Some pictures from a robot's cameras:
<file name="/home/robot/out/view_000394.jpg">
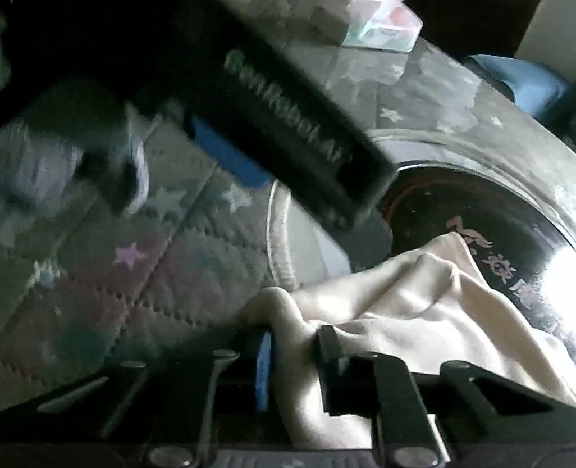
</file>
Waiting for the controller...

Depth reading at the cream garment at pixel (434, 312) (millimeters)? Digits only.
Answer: 196
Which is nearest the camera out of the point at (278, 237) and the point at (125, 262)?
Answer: point at (125, 262)
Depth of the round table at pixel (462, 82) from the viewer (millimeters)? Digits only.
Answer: 570
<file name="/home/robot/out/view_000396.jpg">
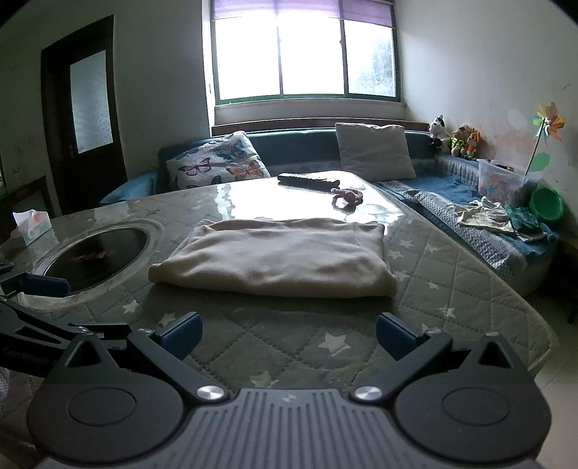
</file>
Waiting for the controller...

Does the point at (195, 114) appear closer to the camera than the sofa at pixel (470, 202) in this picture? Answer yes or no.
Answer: no
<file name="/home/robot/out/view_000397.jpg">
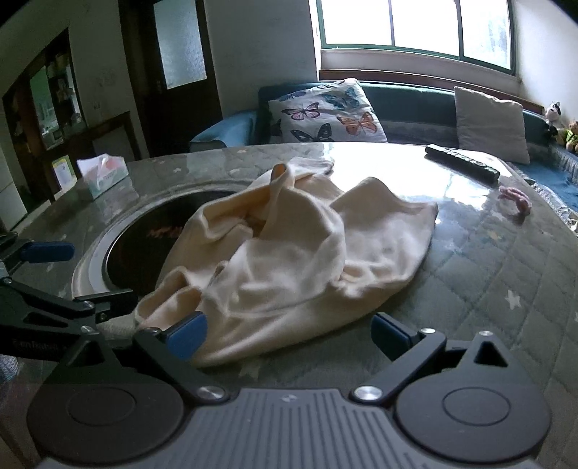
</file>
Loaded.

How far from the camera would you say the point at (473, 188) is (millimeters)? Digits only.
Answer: 361
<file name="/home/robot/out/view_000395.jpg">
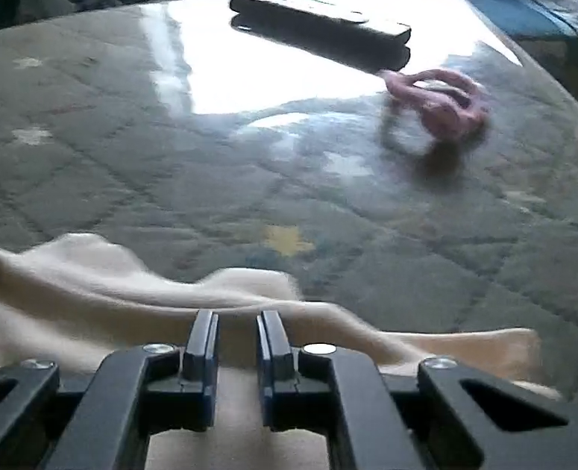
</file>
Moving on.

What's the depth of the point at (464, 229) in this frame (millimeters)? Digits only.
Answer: 246
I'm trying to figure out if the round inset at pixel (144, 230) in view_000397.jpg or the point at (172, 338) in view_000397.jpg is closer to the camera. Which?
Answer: point at (172, 338) in view_000397.jpg
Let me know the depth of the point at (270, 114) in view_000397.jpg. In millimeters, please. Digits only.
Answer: 1569
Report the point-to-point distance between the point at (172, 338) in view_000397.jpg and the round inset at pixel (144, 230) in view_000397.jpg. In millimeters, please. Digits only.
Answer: 325
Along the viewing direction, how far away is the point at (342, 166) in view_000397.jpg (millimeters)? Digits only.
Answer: 448
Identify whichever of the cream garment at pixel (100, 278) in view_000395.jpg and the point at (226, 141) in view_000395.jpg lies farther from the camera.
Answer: point at (226, 141) in view_000395.jpg
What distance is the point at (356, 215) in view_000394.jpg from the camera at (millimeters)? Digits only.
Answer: 131
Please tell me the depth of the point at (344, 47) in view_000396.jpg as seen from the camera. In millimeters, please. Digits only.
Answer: 2293
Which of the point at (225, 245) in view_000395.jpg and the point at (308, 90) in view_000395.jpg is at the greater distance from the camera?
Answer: point at (308, 90) in view_000395.jpg
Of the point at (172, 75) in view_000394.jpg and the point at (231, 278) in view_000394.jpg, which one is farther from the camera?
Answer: point at (231, 278) in view_000394.jpg
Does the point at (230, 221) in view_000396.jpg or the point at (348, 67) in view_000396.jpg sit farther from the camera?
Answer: point at (348, 67) in view_000396.jpg
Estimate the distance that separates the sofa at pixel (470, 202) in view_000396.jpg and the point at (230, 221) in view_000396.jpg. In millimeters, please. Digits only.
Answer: 1554
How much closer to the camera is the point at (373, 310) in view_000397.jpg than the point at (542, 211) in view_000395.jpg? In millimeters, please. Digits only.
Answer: 44
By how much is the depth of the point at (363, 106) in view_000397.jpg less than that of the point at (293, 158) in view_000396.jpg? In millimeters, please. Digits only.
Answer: 553
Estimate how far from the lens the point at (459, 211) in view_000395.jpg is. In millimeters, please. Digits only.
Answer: 255
